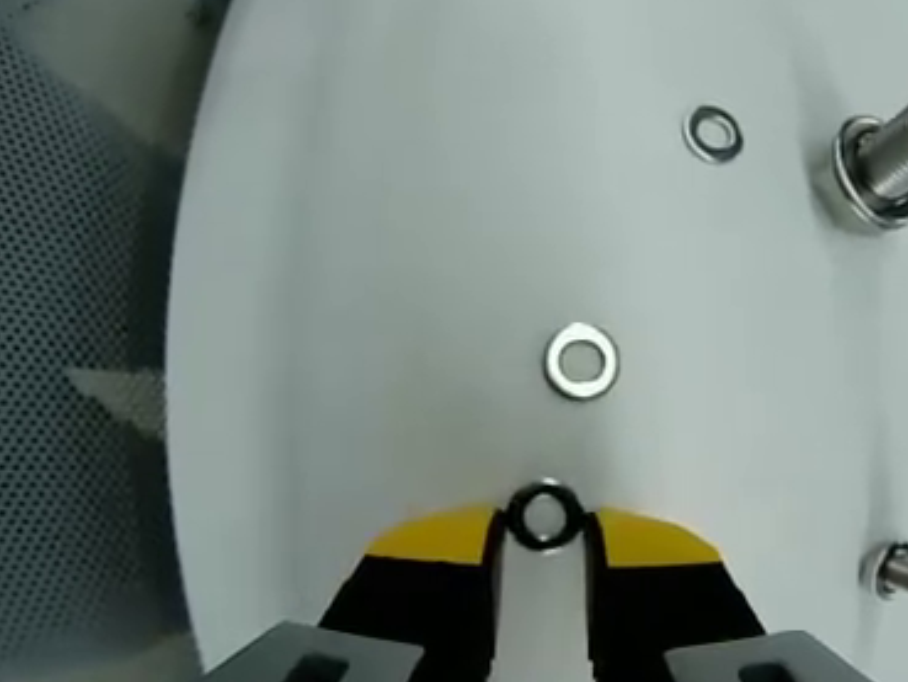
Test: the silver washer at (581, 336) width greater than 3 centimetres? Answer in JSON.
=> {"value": false}
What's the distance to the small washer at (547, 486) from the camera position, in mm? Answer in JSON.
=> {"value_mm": 125}
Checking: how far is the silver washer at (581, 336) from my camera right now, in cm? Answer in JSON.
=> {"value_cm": 13}
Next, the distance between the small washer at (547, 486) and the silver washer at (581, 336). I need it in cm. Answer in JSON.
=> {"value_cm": 4}
